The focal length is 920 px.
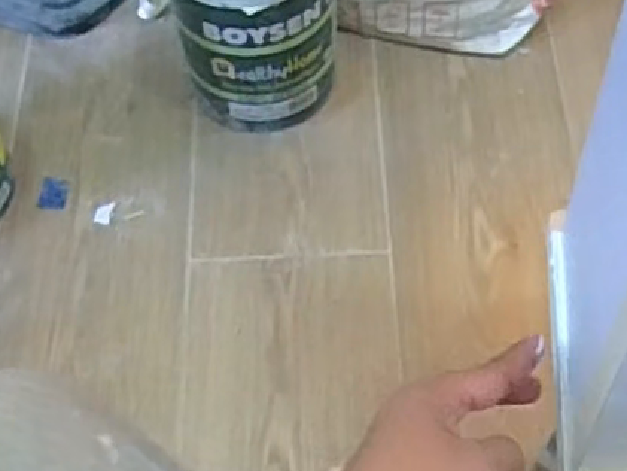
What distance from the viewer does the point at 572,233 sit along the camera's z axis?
0.512 meters

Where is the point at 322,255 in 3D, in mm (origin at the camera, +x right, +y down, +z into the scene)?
(9, 20, 935)

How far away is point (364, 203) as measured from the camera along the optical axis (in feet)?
3.152

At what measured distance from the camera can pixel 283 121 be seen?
1.012 metres

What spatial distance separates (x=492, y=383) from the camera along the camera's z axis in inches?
17.29

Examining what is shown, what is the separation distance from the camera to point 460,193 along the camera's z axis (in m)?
0.962

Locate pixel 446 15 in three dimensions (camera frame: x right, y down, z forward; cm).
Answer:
(14.7, -24.4, 102.0)

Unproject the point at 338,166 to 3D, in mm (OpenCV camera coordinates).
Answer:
(27, -74, 987)

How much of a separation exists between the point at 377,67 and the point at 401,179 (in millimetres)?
152

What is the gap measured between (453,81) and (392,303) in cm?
28.4

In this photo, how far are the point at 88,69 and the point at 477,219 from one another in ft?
1.599

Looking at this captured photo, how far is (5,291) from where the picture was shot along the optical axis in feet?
3.085

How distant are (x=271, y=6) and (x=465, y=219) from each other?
0.964 feet

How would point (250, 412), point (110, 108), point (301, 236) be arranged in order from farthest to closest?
point (110, 108) → point (301, 236) → point (250, 412)

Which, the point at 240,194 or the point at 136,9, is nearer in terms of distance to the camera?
the point at 240,194

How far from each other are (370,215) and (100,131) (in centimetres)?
32.1

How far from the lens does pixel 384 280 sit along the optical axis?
918 mm

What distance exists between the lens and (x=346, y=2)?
1.029 metres

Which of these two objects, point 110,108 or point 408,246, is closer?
point 408,246

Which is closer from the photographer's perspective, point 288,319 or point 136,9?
point 288,319

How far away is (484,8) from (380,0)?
11.5 cm

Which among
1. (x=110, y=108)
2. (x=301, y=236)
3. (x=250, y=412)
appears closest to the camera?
(x=250, y=412)

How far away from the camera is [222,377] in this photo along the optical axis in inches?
34.56
